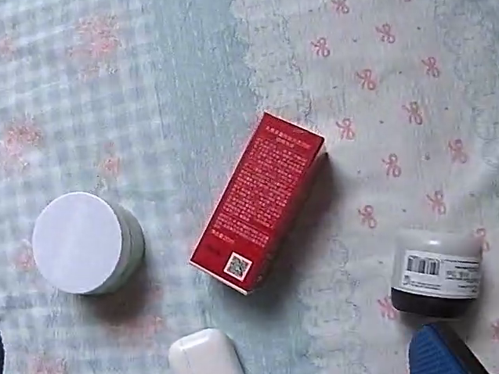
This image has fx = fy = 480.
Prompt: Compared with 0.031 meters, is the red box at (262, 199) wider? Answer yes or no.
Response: yes

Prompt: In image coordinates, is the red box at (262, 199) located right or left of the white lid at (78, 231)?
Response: right

